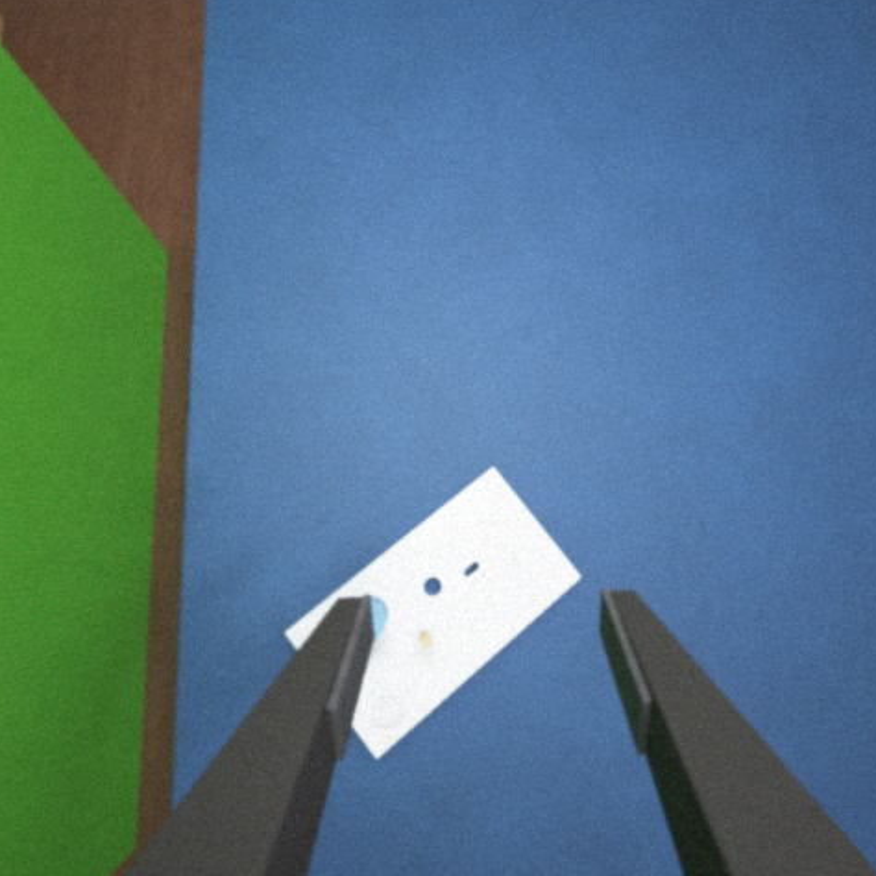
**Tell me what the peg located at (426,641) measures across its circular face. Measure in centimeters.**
about 0.9 centimetres

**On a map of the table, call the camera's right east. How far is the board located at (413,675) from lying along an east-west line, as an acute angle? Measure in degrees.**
about 38 deg

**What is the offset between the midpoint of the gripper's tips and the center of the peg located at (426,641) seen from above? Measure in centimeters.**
about 4.2 centimetres

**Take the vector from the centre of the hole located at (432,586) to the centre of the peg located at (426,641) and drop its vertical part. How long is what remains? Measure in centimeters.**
about 3.4 centimetres

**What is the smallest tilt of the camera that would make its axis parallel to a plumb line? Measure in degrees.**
about 12 deg

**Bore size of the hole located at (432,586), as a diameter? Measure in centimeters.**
about 1.5 centimetres

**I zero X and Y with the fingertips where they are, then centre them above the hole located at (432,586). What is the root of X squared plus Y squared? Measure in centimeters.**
about 0.8 centimetres

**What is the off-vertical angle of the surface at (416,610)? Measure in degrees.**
about 90 deg

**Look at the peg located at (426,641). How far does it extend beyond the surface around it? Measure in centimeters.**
about 2.6 centimetres

